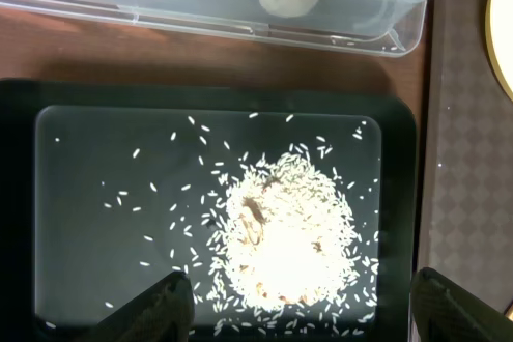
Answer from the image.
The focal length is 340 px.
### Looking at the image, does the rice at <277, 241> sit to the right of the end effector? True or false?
False

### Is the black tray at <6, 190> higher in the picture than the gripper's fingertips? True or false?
True

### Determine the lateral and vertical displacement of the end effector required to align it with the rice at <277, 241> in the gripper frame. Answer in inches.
0.6 in left and 3.3 in down

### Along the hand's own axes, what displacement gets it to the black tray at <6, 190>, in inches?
7.4 in left, 1.3 in down and 4.5 in forward

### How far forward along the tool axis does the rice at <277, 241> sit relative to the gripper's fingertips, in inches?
4.9 in

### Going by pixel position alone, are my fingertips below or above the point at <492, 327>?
Above

